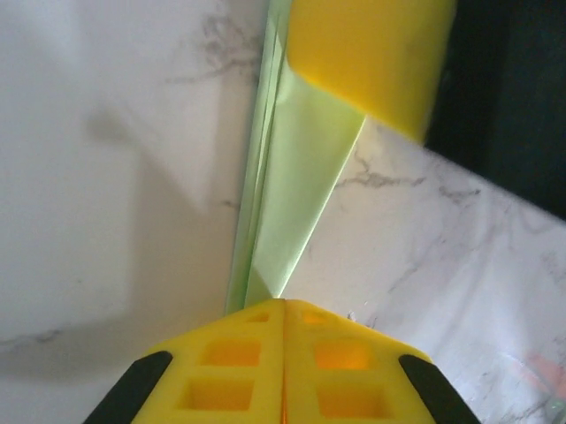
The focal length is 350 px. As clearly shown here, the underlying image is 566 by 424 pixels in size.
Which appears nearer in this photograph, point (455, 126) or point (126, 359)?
point (455, 126)

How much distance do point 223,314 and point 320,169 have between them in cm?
4.5

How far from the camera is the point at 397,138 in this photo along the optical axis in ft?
0.358

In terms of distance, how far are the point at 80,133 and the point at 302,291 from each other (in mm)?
68

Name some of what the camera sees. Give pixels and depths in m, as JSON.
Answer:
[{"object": "green paper", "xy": [301, 176], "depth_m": 0.090}]

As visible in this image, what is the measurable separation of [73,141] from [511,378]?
0.250 metres

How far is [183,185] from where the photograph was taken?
2.94 inches

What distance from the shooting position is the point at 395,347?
0.215ft

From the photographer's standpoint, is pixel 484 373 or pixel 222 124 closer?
pixel 222 124

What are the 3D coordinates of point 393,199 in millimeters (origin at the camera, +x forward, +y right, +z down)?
(113, 36, -4)

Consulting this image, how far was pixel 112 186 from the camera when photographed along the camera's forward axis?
6.7 cm

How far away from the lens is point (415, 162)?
116mm

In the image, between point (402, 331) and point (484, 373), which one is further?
point (484, 373)

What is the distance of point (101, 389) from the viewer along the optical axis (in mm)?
73

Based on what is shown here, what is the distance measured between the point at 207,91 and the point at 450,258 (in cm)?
11.6

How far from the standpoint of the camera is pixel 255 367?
5.9cm

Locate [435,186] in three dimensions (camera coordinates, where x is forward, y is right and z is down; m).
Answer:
(0.125, 0.056, -0.009)

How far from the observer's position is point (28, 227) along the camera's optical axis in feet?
0.200
